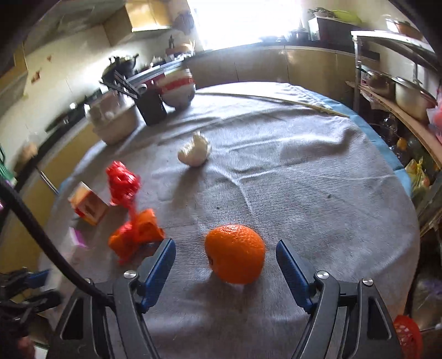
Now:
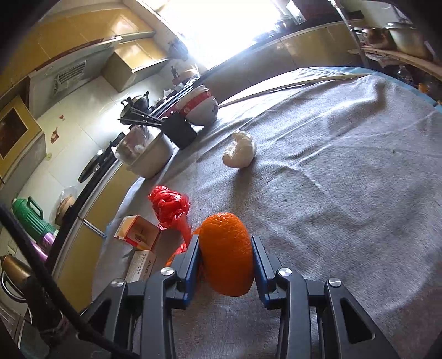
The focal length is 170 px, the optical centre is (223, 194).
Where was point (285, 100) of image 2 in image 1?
[255, 112]
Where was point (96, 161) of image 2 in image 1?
[66, 114]
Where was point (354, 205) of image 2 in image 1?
[272, 230]
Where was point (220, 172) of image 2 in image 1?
[173, 162]
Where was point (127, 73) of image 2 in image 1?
[127, 30]
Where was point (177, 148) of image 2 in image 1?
[144, 123]
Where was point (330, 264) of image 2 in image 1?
hidden
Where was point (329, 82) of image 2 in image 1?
[305, 109]
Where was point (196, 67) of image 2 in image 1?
[194, 44]
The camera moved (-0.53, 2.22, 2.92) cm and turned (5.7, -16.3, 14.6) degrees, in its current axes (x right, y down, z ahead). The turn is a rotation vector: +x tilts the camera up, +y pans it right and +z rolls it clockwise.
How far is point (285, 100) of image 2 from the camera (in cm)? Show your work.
Match in image 1: (255, 112)
Lens distortion: too large to triangulate
Depth: about 28.1 cm
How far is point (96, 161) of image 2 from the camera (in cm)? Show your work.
Match in image 1: (66, 114)
Lens distortion: too large to triangulate
Depth: about 63.0 cm
